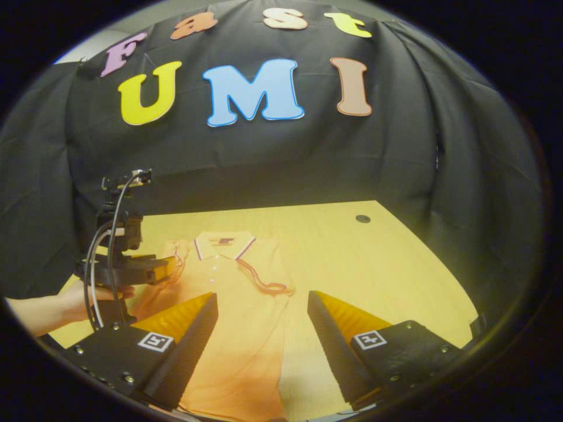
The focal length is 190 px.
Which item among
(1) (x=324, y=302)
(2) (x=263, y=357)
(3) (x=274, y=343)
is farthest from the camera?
(3) (x=274, y=343)

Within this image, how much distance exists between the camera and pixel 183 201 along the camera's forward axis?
680 millimetres

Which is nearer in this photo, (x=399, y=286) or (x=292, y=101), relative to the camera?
(x=399, y=286)

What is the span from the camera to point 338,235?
1.676 ft

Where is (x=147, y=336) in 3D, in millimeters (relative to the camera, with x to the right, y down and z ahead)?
(-65, 72, 54)

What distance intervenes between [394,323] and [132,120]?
104.9 cm

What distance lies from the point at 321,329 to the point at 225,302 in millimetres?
272

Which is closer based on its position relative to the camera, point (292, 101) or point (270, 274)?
point (270, 274)

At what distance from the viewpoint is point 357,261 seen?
0.414m

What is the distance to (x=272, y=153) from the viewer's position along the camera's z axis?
636 mm

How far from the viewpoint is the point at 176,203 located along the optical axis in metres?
0.679

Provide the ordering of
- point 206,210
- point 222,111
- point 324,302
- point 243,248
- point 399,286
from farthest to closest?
point 206,210
point 222,111
point 243,248
point 399,286
point 324,302

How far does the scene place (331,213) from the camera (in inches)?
24.87

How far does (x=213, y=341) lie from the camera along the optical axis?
0.227 m

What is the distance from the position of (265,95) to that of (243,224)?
0.514 metres

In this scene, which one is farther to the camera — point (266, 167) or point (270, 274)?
point (266, 167)

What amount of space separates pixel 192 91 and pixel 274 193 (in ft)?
1.817

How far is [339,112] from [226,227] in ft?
1.996

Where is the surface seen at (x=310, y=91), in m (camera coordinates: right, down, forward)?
(0.117, -0.480, 0.529)

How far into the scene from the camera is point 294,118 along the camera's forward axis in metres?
0.582

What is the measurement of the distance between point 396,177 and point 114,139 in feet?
3.997

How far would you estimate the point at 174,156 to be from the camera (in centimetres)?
59.6

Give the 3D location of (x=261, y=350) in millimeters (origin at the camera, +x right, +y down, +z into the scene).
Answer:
(-23, 253, 220)
